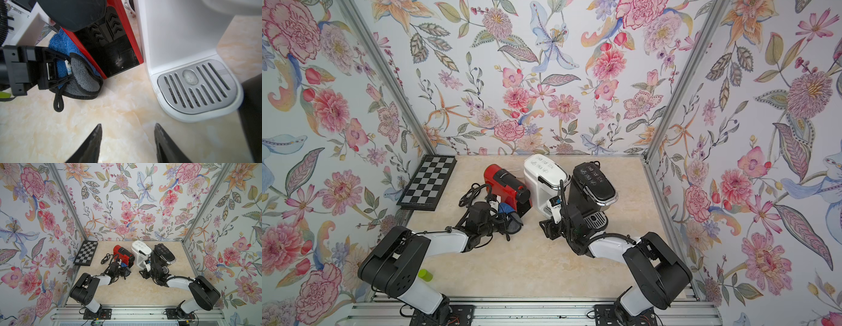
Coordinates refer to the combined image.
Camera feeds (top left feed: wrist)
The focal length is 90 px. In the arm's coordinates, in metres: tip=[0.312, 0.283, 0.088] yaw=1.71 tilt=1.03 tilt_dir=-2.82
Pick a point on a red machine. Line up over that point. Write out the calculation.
Red machine: at (113, 56)
Spot straight below the gripper: (140, 132)
Offset right in the picture ≈ -0.048 m
Offset up in the picture ≈ 0.142 m
Picture right, in the arm's axes = (cos(yaw), sin(yaw)) = (cos(1.71), sin(1.71)) = (-0.139, 0.990)
Picture up, in the arm's axes = (-sin(yaw), cos(yaw)) = (-0.990, -0.139)
Move = offset right · picture right + offset up · picture up = -0.048 · (-0.139, 0.990) + 0.142 · (-0.990, -0.139) = (-0.134, -0.067) m
New position = tip + move = (0.312, 0.283) + (-0.134, -0.067) = (0.178, 0.216) m
Distance to move = √((-0.134)² + (-0.067)²) = 0.150 m
Lined up before moving (within 0.02 m)? 0.150 ≥ 0.02, so no
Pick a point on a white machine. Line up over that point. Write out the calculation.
White machine: at (177, 41)
Spot straight below the gripper: (140, 132)
Offset right in the picture ≈ 0.075 m
Offset up in the picture ≈ 0.112 m
Picture right, in the arm's axes = (cos(yaw), sin(yaw)) = (cos(1.71), sin(1.71)) = (-0.139, 0.990)
Picture up, in the arm's axes = (-sin(yaw), cos(yaw)) = (-0.990, -0.139)
Move = offset right · picture right + offset up · picture up = 0.075 · (-0.139, 0.990) + 0.112 · (-0.990, -0.139) = (-0.121, 0.059) m
New position = tip + move = (0.312, 0.283) + (-0.121, 0.059) = (0.191, 0.342) m
Distance to move = √((-0.121)² + 0.059²) = 0.135 m
Lined up before moving (within 0.02 m)? 0.135 ≥ 0.02, so no
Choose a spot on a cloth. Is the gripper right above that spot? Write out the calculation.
Cloth: at (84, 78)
Spot straight below the gripper: (140, 132)
Offset right in the picture ≈ -0.083 m
Offset up in the picture ≈ 0.077 m
Picture right, in the arm's axes = (cos(yaw), sin(yaw)) = (cos(1.71), sin(1.71)) = (-0.139, 0.990)
Picture up, in the arm's axes = (-sin(yaw), cos(yaw)) = (-0.990, -0.139)
Move = offset right · picture right + offset up · picture up = -0.083 · (-0.139, 0.990) + 0.077 · (-0.990, -0.139) = (-0.065, -0.093) m
New position = tip + move = (0.312, 0.283) + (-0.065, -0.093) = (0.247, 0.190) m
Distance to move = √((-0.065)² + (-0.093)²) = 0.113 m
Lined up (within 0.02 m)? 0.113 ≥ 0.02, so no
